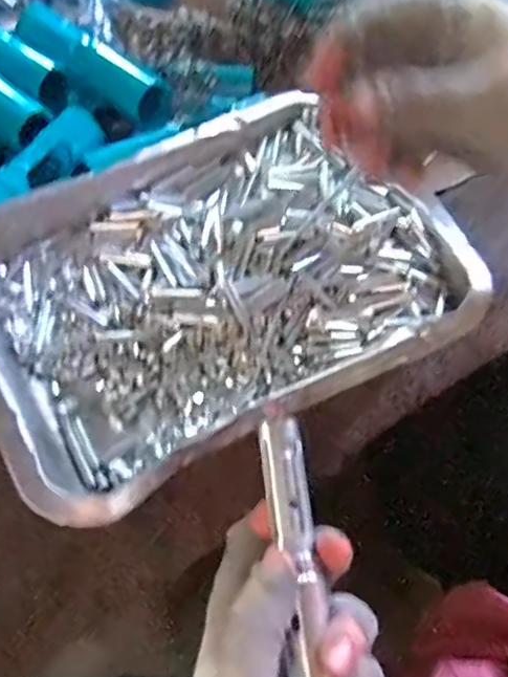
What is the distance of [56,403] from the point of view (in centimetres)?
31.7

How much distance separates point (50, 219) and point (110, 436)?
0.129 meters

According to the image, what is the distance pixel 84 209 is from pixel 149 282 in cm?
5.8

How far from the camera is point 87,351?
0.333 metres

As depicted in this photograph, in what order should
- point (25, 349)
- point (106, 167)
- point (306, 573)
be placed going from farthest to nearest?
point (106, 167)
point (25, 349)
point (306, 573)

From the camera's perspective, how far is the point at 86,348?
0.333 meters

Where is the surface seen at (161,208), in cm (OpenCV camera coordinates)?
(-5.1, -7.2, 36.3)

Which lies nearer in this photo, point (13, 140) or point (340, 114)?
point (340, 114)

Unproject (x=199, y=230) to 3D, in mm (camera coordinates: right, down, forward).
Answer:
(-30, -59, 357)

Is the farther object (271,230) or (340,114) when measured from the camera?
(271,230)

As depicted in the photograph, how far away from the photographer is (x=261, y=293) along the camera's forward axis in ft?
1.130

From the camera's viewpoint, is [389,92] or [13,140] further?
[13,140]

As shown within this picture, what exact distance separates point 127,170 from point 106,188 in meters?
0.018

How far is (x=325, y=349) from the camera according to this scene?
33.3 cm

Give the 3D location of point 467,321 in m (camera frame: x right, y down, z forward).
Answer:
(0.110, -0.009, 0.327)

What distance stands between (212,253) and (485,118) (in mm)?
154

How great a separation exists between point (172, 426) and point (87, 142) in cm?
17.6

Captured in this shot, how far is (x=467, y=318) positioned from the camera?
1.073ft

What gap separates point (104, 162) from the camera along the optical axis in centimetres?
37.4

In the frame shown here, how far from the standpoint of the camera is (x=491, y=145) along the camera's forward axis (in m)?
0.266

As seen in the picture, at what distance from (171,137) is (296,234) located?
9.9 cm

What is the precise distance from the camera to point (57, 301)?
343mm

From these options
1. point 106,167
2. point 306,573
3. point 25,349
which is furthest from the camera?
point 106,167
